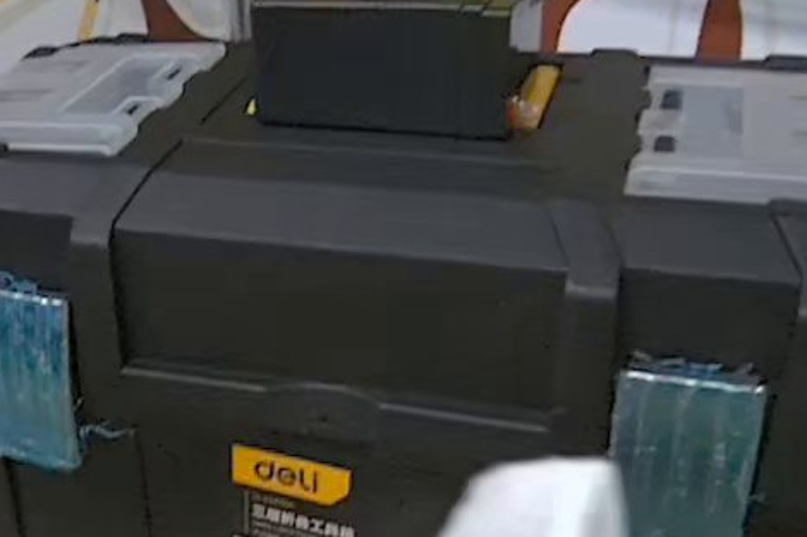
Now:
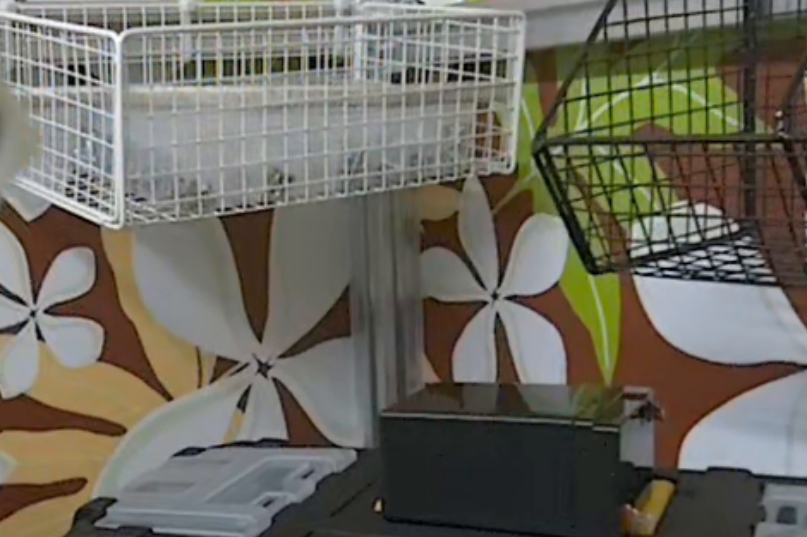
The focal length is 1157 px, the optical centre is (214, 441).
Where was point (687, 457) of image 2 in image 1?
[570, 38]
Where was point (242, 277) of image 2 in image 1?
out of view
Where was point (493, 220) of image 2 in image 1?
out of view
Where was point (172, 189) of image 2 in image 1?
out of view
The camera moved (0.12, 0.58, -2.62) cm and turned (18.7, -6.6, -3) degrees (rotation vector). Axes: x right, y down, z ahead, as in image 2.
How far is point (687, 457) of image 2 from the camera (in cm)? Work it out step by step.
Match in image 1: (570, 38)
Lens distortion: small, but non-square pixels can throw off triangulation
Depth by eye ≈ 65.7 cm
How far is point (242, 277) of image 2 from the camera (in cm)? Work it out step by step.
Match in image 1: out of view, so can't triangulate
Depth by eye ≈ 77.8 cm
